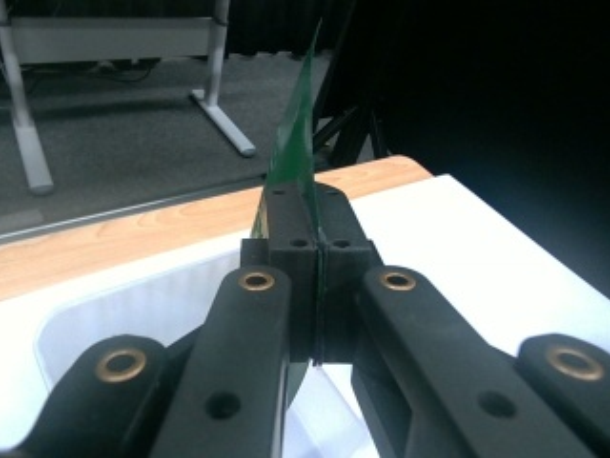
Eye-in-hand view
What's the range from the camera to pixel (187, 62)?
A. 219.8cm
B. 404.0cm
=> A.
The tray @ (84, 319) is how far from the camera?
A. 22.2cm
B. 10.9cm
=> A.
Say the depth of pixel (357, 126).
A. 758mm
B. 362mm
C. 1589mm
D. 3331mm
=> C.
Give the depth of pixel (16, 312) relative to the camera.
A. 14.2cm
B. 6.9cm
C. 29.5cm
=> C.
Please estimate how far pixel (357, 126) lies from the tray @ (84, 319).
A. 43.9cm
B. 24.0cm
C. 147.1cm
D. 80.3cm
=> C.
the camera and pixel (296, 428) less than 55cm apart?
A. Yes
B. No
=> A.
